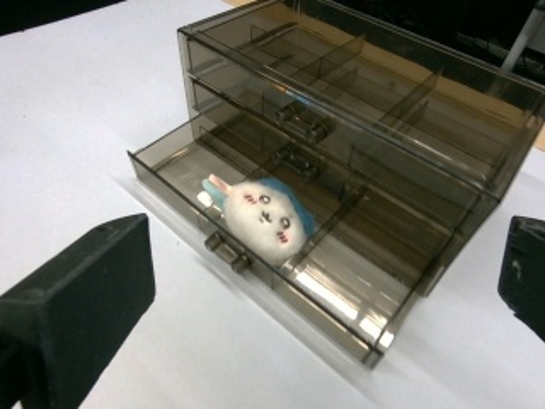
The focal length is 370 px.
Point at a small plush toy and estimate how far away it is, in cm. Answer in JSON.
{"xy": [269, 220], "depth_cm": 23.9}
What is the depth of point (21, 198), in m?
0.283
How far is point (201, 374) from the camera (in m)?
0.212
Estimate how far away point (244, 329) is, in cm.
23.0
